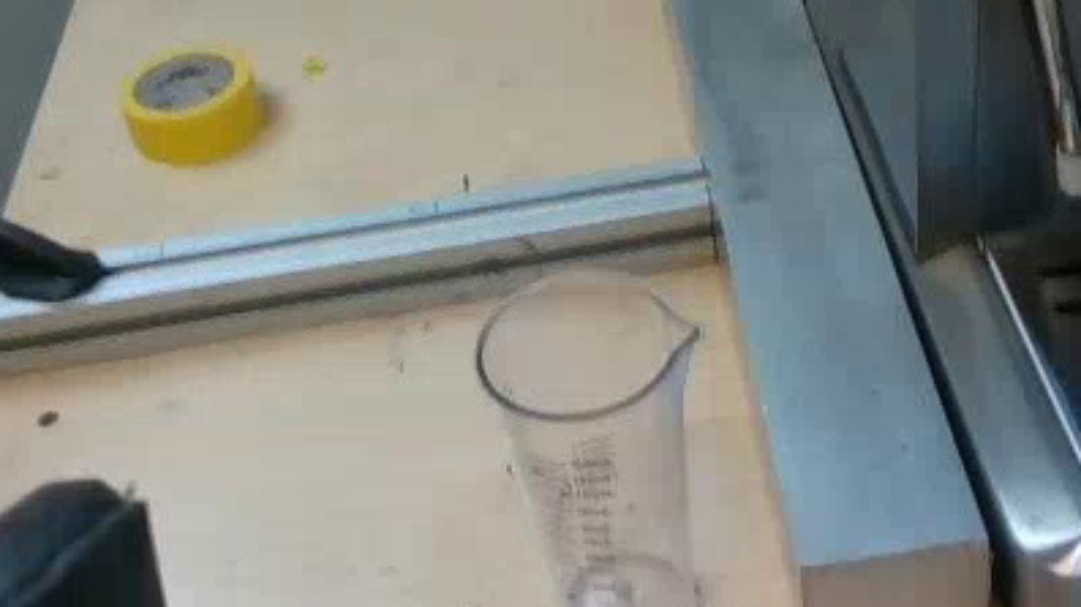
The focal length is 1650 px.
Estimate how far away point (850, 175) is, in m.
0.564
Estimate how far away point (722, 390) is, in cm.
56.1
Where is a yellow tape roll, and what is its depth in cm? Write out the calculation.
Pixel: (194, 107)
Edge pixels: (125, 120), (256, 94)
Apparent size = sqrt((256 - 125)^2 + (120 - 94)^2) = 134 px
Actual size: about 5.4 cm
Distance = focal length * actual size / apparent size = 1650 * 5.4 / 134 = 66.5 cm
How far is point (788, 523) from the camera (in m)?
0.453
